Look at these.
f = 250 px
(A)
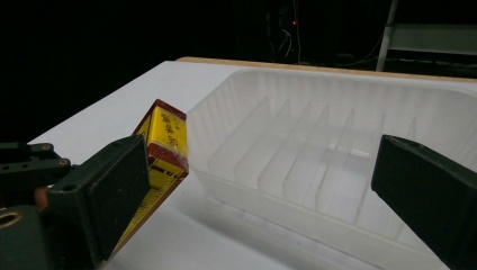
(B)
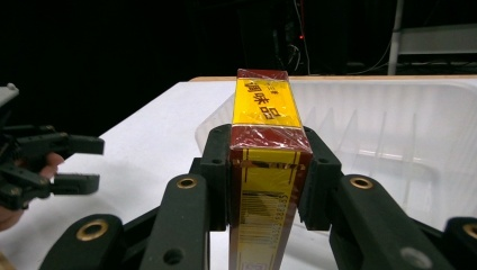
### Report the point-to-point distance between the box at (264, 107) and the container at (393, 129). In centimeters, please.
approximately 22.6 cm

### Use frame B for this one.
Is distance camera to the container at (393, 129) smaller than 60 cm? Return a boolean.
true

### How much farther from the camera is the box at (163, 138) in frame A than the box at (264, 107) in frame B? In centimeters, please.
3.8 cm

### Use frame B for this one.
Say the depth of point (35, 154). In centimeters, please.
approximately 27.6 cm

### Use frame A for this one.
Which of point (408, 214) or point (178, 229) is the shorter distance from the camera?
point (408, 214)

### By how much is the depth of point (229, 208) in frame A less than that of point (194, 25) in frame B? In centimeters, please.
112.8 cm

